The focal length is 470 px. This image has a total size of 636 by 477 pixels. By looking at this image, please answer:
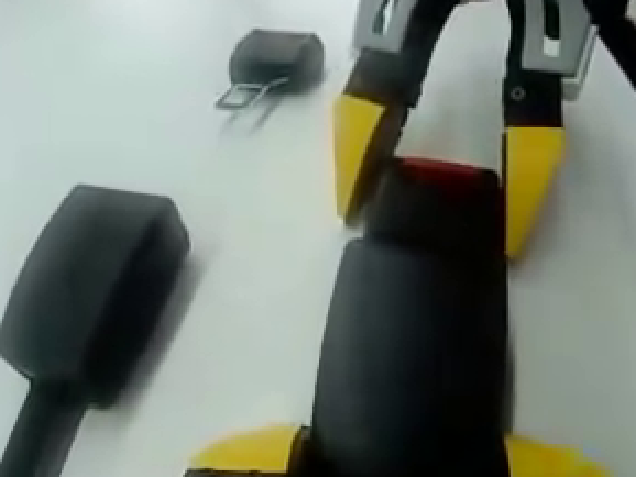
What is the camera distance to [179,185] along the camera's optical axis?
0.216m

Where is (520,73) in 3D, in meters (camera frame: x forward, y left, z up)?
(0.151, -0.072, 0.060)

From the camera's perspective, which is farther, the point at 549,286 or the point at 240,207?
the point at 240,207

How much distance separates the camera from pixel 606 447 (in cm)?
11.8

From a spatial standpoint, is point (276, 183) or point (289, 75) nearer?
point (276, 183)

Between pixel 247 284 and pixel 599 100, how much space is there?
0.883 ft

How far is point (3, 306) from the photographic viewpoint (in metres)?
0.166

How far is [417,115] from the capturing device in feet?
0.833

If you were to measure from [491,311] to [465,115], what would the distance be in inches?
6.57

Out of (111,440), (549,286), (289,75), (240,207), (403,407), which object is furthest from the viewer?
(289,75)

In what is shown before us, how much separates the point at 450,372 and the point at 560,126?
3.86 inches

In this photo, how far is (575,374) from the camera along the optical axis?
0.138 m

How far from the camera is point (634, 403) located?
127 millimetres

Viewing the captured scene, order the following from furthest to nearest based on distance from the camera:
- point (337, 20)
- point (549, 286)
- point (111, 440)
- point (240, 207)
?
point (337, 20), point (240, 207), point (549, 286), point (111, 440)

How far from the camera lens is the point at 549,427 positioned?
126 millimetres

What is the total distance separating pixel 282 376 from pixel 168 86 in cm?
22.3

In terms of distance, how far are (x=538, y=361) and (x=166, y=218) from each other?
139 millimetres

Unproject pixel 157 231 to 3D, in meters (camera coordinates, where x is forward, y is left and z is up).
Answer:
(0.158, 0.057, 0.002)

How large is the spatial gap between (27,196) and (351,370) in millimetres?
201

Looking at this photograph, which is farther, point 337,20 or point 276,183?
point 337,20

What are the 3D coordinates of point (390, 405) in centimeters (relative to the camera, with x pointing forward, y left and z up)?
(10.8, -1.7, -4.1)

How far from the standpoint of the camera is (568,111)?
0.262m

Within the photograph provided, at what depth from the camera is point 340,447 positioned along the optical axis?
0.344 ft
